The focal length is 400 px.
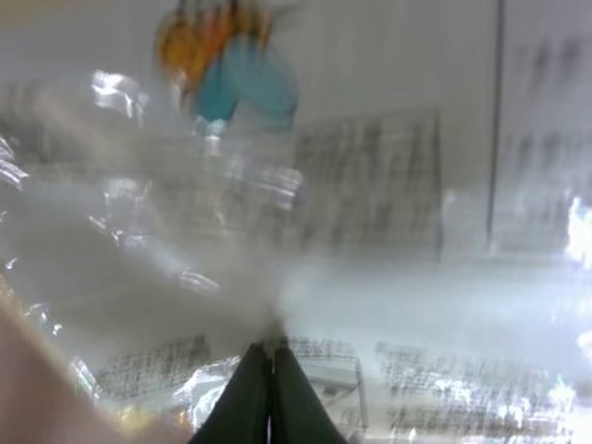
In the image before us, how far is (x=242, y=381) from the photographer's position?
7.4 centimetres

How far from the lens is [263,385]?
0.075 m

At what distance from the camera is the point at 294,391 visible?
0.230ft

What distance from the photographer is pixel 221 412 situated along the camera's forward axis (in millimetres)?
63
